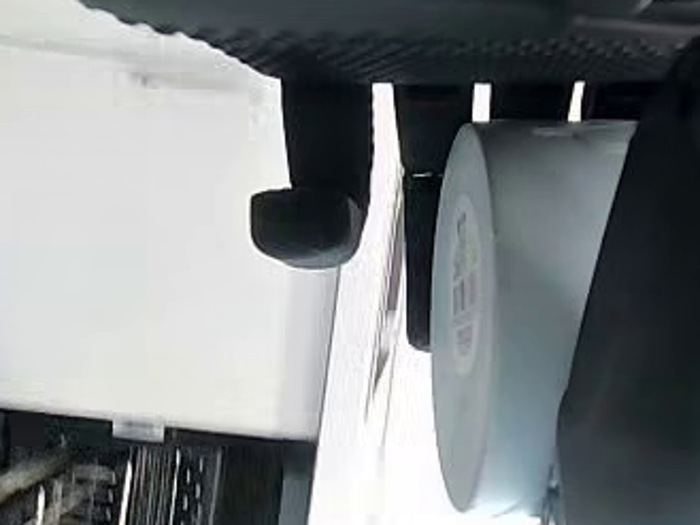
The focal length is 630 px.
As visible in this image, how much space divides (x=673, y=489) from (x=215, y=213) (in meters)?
0.706

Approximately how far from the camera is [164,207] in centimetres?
74.0

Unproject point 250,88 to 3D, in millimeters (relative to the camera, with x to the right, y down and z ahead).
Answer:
(-106, -192, 715)

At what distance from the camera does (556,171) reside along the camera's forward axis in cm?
8.5

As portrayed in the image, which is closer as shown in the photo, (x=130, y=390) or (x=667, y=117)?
(x=667, y=117)

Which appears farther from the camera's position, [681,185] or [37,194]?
[37,194]

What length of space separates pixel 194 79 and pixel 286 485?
466 mm

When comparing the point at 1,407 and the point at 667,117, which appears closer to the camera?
the point at 667,117

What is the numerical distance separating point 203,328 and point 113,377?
0.114m

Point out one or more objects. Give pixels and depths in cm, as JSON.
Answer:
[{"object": "pale cup", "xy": [505, 339], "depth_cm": 7.8}]

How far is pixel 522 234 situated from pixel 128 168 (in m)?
0.719

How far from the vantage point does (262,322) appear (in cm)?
73.9

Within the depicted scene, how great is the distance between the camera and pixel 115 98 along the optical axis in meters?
0.737

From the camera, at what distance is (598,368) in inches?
2.43

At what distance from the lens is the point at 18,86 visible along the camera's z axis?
2.458ft

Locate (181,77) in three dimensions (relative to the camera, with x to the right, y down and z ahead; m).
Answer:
(-0.180, -0.204, 0.725)

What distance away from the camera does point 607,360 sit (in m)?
0.060

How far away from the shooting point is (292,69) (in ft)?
0.298
